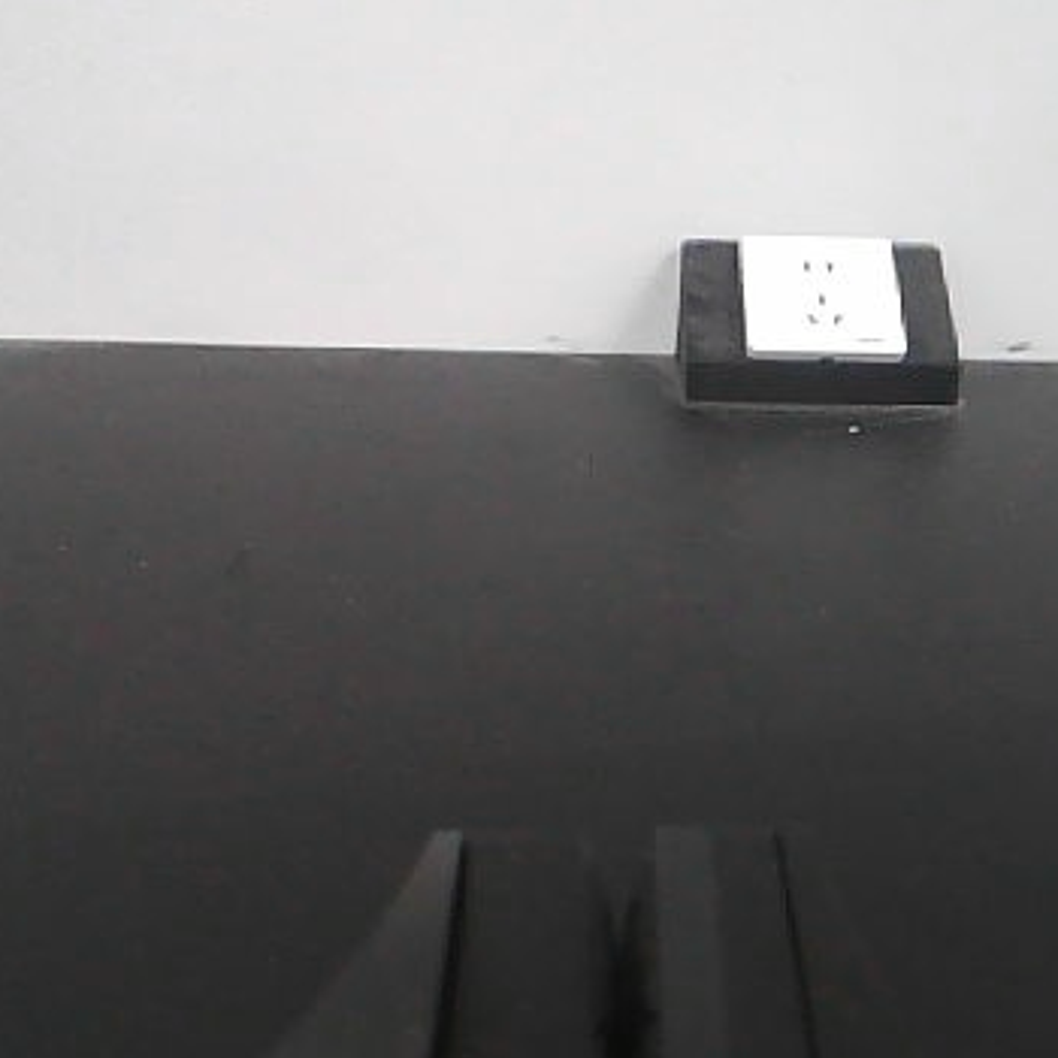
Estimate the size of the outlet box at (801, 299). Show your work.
True size ≈ 8.4 cm
Endpoints: (745, 299), (899, 299)
Apparent size = 899 - 745 = 154 px
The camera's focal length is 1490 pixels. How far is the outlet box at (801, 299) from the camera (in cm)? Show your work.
Depth = focal length × true size / apparent size = 1490 × 8.4 / 154 = 81.3 cm
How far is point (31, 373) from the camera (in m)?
0.798
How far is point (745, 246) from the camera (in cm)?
82.6
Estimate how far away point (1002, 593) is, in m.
0.588
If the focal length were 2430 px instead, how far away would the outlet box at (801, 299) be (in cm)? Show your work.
Depth = focal length × true size / apparent size = 2430 × 8.4 / 154 = 132.5 cm
